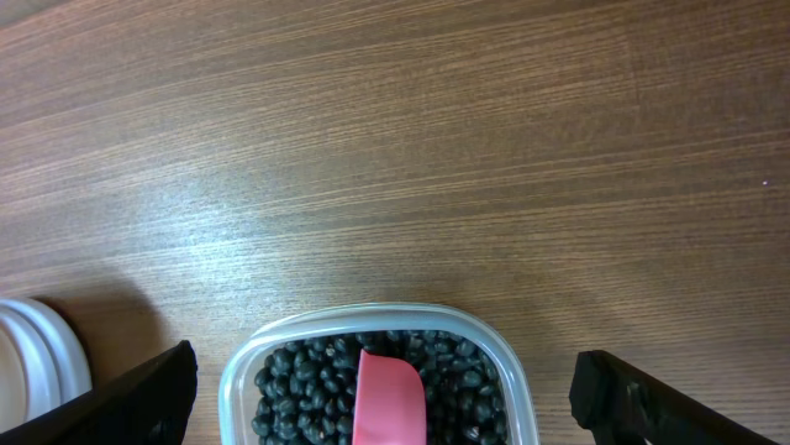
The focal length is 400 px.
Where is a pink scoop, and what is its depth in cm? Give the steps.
Pixel: (390, 393)
Edge pixels: (356, 398), (424, 398)
Size in pixels = 424 - 356 = 68 px
Actual size ≈ 3.4 cm
Depth = focal length * actual size / size in pixels = 400 * 3.4 / 68 = 20.0 cm
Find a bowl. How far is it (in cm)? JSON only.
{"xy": [374, 315], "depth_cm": 19.8}
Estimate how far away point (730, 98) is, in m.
0.222
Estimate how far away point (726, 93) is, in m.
0.222
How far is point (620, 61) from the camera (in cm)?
23.7
